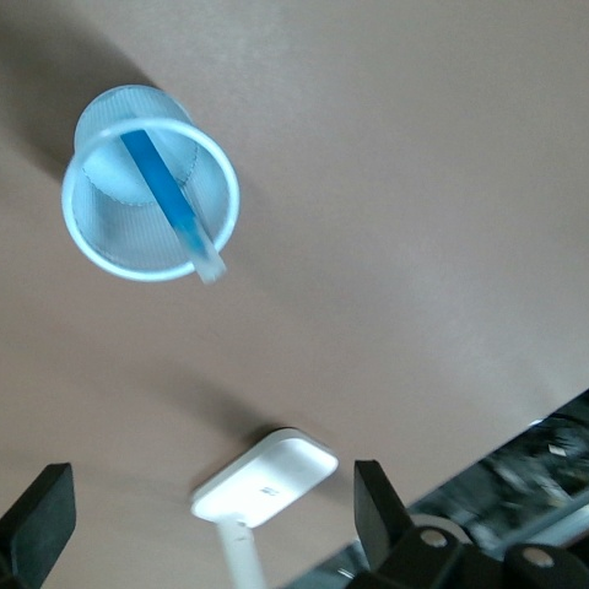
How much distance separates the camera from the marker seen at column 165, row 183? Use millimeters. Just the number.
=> 268
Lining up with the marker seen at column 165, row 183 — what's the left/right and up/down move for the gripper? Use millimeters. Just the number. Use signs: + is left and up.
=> 34, 111
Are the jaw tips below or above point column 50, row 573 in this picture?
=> above
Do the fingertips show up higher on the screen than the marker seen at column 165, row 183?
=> no
